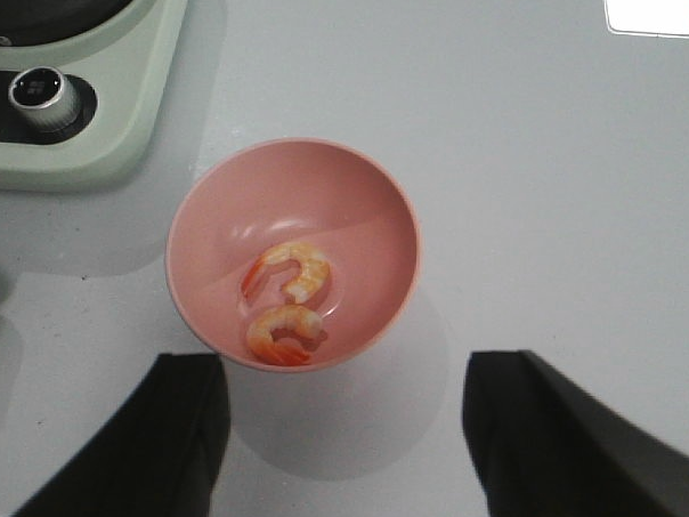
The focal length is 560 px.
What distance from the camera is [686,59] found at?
0.428 meters

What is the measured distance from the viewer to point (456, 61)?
1.400 ft

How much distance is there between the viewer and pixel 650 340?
339 mm

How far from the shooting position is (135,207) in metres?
0.374

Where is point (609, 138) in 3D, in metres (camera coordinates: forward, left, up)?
(0.398, -0.185, 0.084)

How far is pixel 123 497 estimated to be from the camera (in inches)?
3.05

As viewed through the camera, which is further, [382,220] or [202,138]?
[202,138]

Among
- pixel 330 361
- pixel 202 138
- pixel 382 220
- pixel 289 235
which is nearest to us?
pixel 330 361

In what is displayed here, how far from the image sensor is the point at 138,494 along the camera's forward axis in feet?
0.256

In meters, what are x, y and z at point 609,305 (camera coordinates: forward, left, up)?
(0.348, -0.161, -0.028)

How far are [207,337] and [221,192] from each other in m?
0.089

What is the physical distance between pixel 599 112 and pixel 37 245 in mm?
396

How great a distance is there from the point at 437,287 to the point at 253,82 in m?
0.206

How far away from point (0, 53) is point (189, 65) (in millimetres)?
125

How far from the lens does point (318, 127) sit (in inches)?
15.81

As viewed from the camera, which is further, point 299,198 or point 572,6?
point 572,6

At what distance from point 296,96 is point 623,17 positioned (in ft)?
0.875

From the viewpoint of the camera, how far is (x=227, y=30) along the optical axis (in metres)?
0.438

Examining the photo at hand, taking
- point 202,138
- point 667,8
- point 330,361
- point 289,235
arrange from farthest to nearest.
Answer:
point 667,8 > point 202,138 > point 289,235 > point 330,361

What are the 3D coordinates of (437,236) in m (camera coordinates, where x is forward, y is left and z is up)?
(0.366, -0.060, 0.014)

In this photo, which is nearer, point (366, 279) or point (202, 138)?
point (366, 279)

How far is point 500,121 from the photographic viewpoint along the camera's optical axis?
404 millimetres

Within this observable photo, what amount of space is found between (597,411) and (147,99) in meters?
0.321
